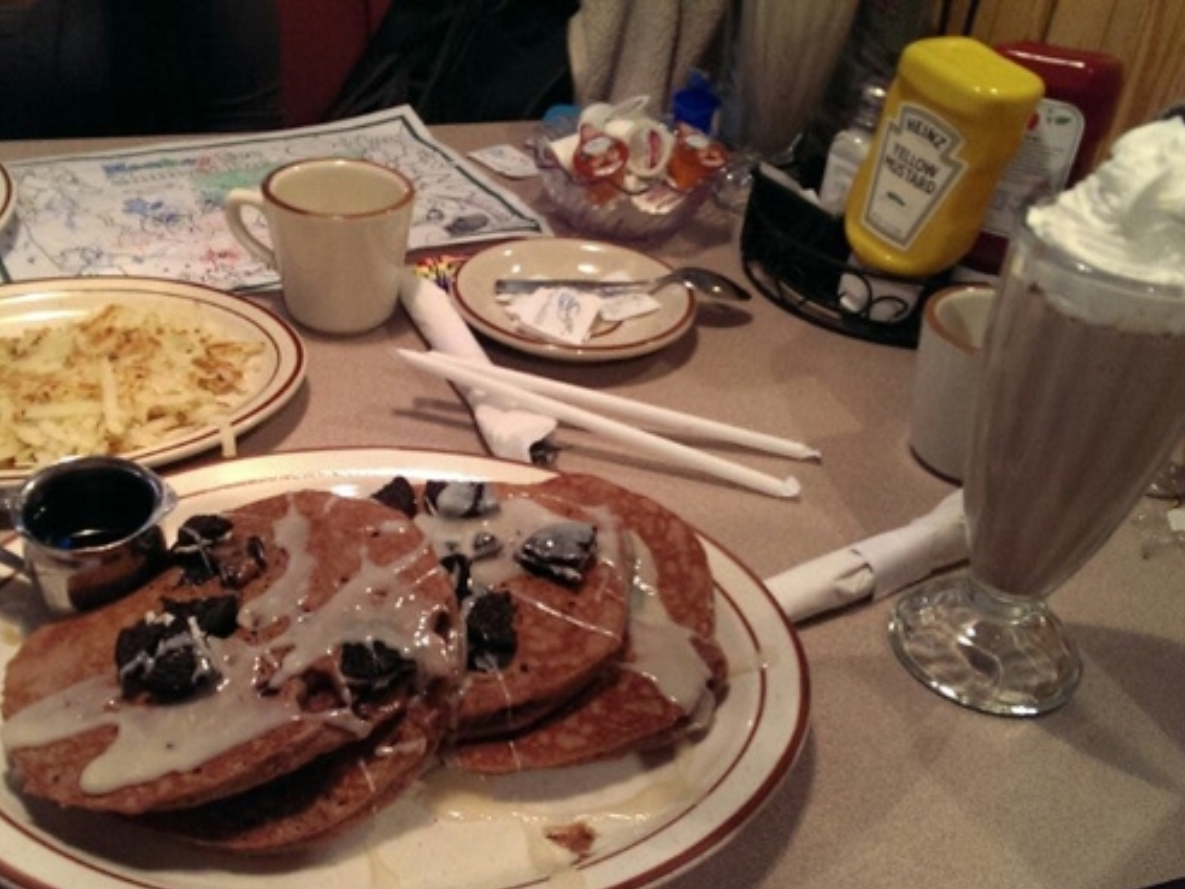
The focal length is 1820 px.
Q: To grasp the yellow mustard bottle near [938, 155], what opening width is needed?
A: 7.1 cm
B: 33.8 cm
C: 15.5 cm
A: A: 7.1 cm
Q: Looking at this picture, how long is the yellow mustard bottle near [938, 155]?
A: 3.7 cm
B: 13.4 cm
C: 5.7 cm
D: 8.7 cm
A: B: 13.4 cm
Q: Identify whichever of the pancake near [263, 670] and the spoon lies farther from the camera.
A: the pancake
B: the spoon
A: B: the spoon
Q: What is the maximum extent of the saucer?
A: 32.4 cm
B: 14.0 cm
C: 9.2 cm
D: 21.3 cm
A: B: 14.0 cm
